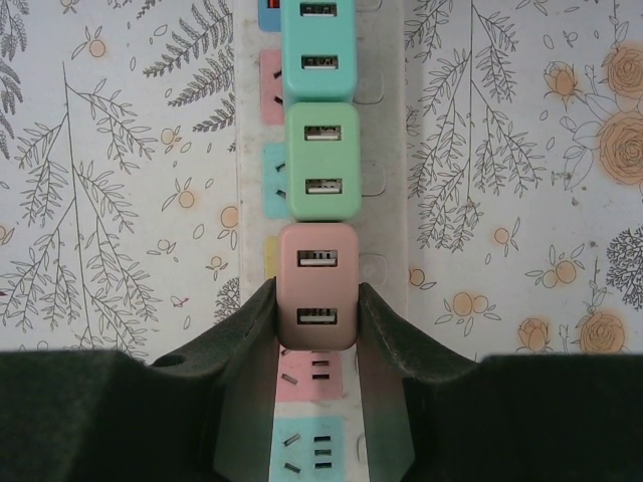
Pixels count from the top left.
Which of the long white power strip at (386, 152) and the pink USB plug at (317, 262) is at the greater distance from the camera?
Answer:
the long white power strip
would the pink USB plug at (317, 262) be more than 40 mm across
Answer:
no
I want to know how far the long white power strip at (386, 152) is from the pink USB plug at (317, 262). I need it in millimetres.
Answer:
around 76 mm
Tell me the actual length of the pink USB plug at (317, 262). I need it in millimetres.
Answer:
around 41 mm
